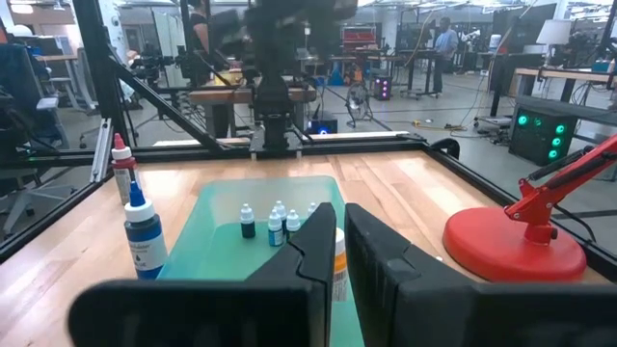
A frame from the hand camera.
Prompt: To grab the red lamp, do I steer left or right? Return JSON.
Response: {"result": "right"}

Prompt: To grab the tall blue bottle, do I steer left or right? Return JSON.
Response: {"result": "left"}

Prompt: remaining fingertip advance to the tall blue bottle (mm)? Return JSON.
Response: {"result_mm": 150}

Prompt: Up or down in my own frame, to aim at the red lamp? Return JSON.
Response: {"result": "down"}

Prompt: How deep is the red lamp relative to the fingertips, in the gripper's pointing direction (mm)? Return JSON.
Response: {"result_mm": 224}

